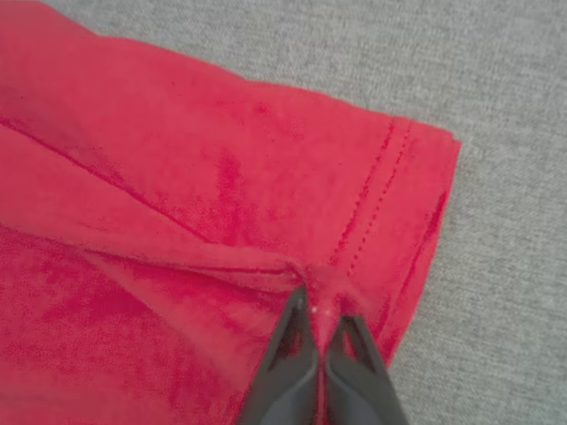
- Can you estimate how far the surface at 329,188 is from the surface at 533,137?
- Around 62 millimetres
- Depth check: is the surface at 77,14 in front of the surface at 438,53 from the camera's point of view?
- No
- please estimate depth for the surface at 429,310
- Around 127 millimetres
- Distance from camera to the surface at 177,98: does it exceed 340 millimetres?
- No
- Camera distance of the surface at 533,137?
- Around 133 millimetres
